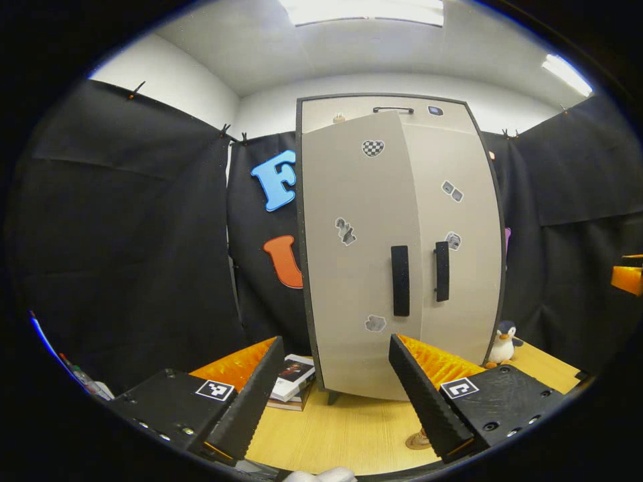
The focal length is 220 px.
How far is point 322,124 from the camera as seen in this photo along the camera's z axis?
19.14 inches

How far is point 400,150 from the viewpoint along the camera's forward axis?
355 millimetres

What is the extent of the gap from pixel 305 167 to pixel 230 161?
2.837ft

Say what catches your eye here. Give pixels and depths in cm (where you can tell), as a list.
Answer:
- tall cabinet (467, 120): 41.7 cm
- toy penguin (502, 341): 50.7 cm
- wooden table (337, 435)

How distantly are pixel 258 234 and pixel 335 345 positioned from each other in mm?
795

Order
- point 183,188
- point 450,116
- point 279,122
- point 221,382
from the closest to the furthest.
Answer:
point 221,382, point 450,116, point 183,188, point 279,122

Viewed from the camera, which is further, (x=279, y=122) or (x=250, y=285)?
(x=279, y=122)

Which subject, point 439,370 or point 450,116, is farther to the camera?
point 450,116

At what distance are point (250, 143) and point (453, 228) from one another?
3.860 ft

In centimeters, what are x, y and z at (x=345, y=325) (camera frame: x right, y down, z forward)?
(4.7, 19.8, 40.7)

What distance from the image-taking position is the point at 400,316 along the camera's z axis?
0.360m

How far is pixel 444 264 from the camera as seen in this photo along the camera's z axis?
34.2cm

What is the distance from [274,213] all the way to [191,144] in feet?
1.932

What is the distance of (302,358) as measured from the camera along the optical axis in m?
0.734

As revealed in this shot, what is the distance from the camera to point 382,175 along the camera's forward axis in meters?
0.373

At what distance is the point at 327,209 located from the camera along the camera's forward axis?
424 mm

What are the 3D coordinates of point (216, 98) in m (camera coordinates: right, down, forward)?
(-0.919, -1.370, 1.256)

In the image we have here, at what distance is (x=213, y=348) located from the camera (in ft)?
2.689
